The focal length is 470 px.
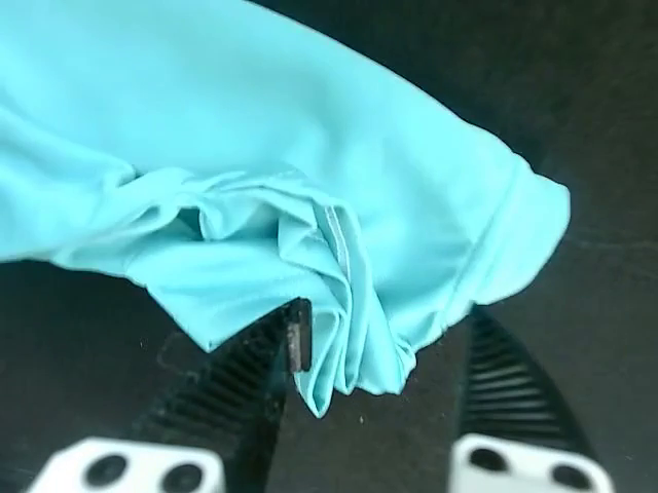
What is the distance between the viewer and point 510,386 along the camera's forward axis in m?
0.09

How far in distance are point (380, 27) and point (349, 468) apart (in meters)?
0.24

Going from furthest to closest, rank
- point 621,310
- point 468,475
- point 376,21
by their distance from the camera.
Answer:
1. point 621,310
2. point 376,21
3. point 468,475

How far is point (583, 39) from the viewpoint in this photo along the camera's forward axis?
173mm

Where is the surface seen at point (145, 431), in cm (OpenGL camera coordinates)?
(-3.1, -3.4, -8.2)

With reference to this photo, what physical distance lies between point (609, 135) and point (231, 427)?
0.597 ft

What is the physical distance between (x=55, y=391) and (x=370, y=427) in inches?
7.07

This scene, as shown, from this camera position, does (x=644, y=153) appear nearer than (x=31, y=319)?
Yes

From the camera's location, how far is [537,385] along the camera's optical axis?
0.309ft

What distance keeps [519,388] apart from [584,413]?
0.640 ft

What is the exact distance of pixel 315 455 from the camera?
27.3cm

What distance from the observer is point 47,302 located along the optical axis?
0.24 meters

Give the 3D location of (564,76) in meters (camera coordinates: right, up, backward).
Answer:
(0.092, 0.062, -0.179)

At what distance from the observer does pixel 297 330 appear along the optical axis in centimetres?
12.2

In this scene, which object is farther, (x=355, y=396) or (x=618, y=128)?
(x=355, y=396)

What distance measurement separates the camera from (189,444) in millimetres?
82

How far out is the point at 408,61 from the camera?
0.588 ft

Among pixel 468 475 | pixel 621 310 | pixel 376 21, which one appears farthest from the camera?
pixel 621 310

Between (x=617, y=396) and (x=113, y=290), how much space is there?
26.4cm

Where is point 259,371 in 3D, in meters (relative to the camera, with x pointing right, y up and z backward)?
(-0.014, -0.029, -0.102)

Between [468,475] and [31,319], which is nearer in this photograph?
[468,475]

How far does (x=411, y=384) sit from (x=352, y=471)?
0.07 m

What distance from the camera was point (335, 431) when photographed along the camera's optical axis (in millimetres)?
264
